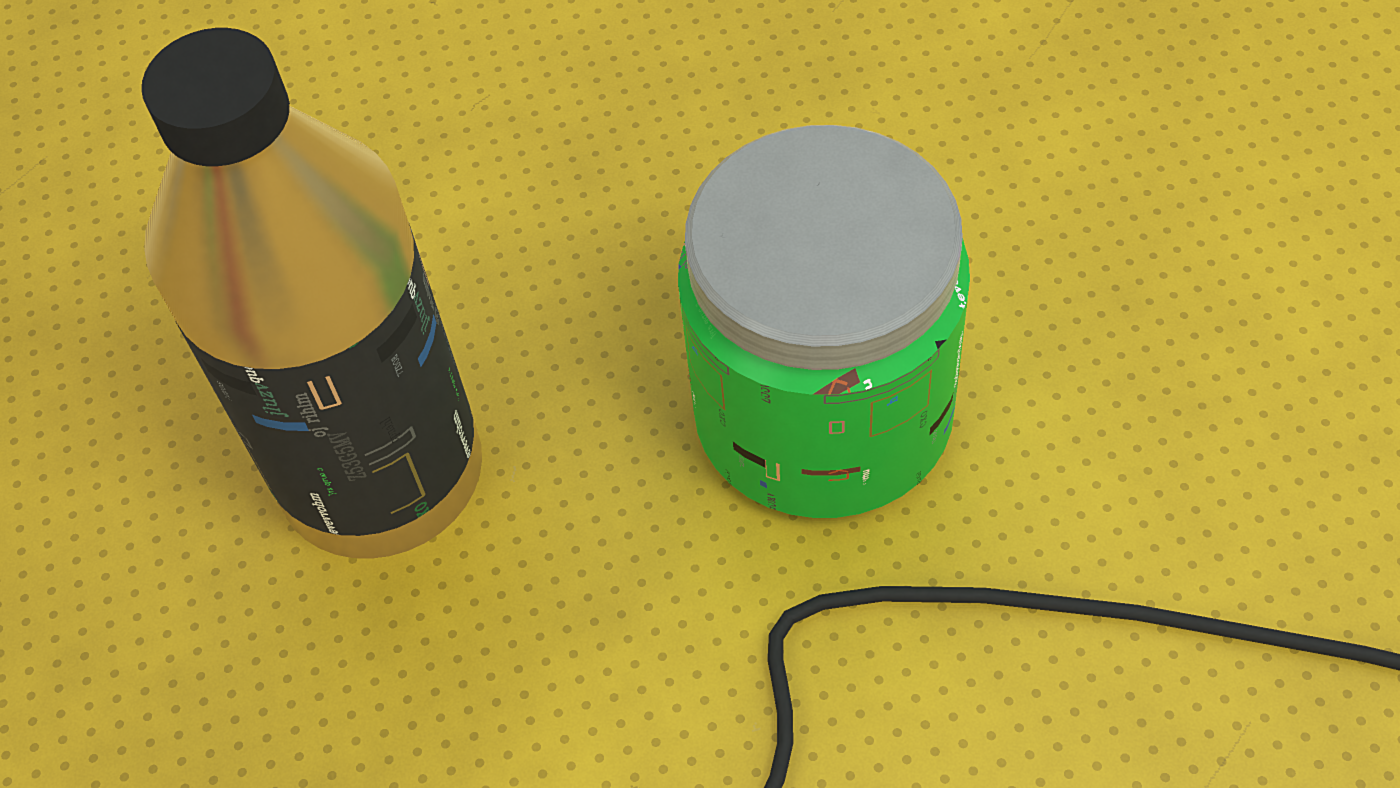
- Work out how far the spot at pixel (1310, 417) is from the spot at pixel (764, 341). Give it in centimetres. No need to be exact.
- 19 centimeters
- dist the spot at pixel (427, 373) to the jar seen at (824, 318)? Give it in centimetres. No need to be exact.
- 11 centimeters
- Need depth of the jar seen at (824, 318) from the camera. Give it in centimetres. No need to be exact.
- 44 centimeters
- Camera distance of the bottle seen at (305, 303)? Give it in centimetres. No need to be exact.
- 42 centimeters
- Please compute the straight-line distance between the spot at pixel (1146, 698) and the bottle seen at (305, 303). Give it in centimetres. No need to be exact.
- 25 centimeters
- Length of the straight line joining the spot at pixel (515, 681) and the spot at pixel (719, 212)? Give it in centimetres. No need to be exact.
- 15 centimeters
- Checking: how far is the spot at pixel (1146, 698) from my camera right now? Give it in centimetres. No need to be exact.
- 48 centimeters
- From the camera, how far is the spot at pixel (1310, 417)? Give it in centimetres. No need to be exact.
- 53 centimeters
